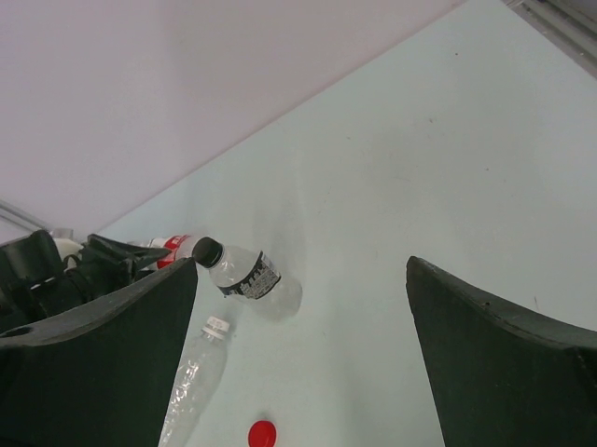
Q1. Give the 3D coordinates of the labelled bottle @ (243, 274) relative to the camera origin, in inches, with the axis convention x right, y down, z forward.
A1. (-2.5, 2.1, 15.5)

